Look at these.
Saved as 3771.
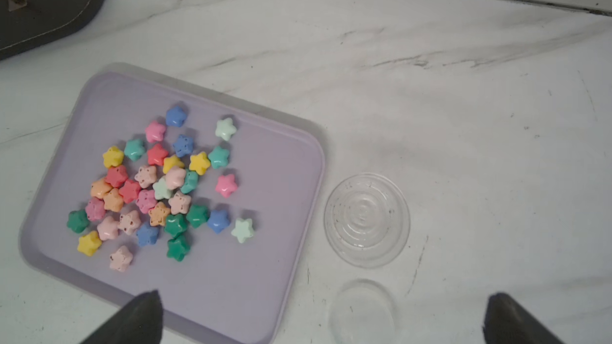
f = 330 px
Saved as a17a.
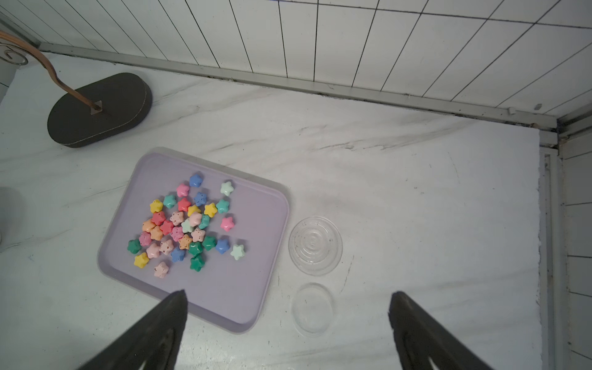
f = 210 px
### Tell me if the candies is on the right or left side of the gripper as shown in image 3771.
left

